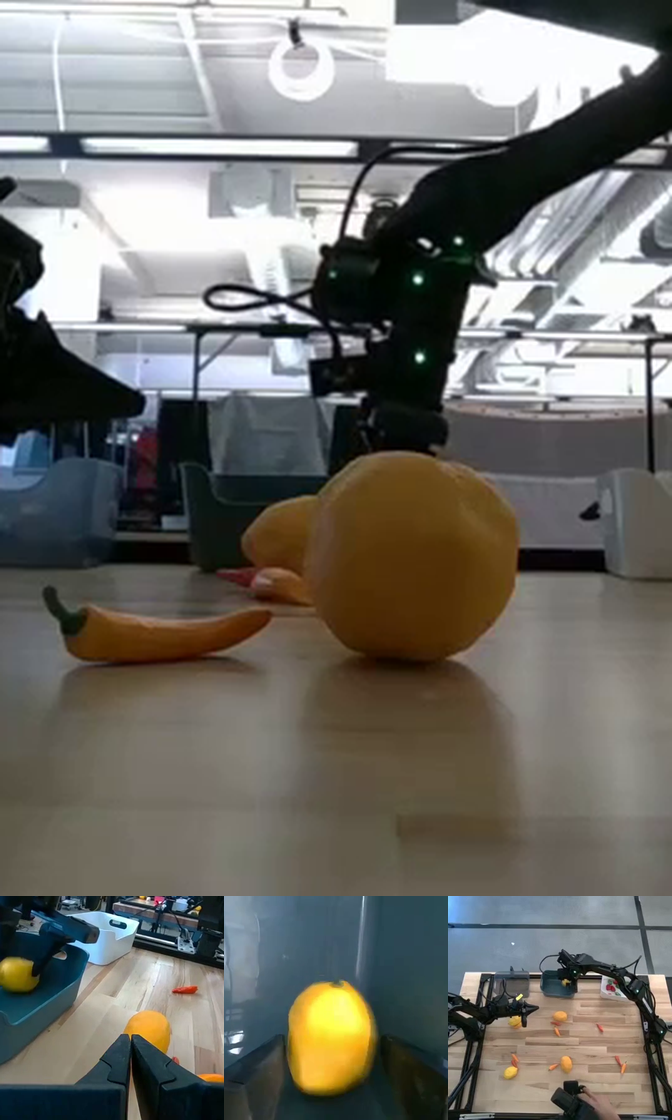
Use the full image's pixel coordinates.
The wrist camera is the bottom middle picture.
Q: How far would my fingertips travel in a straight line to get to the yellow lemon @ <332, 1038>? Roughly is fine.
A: 0.01 meters
